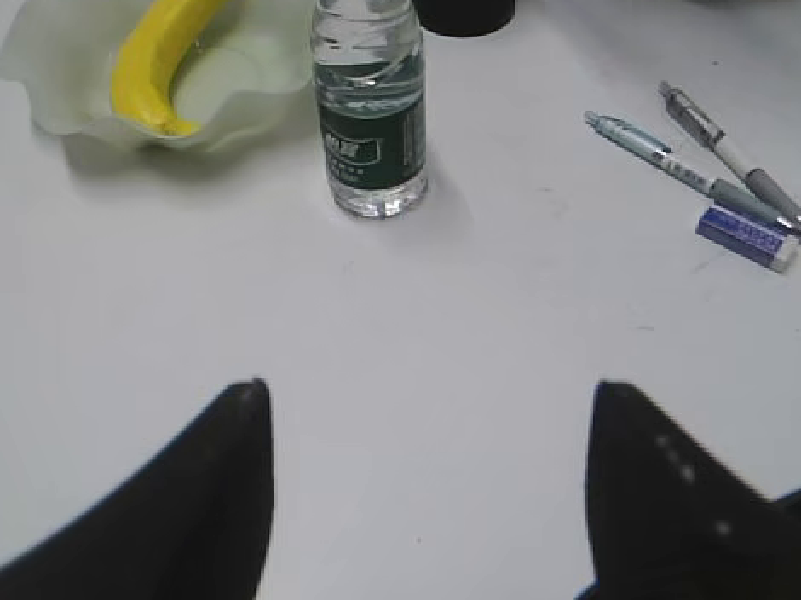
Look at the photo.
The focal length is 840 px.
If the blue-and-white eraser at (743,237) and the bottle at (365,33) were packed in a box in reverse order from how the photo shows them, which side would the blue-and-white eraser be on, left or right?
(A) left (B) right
A
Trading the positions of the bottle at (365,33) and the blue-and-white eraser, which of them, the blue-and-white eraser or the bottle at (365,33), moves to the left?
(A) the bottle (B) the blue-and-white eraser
B
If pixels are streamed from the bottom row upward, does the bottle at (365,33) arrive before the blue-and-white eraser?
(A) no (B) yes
A
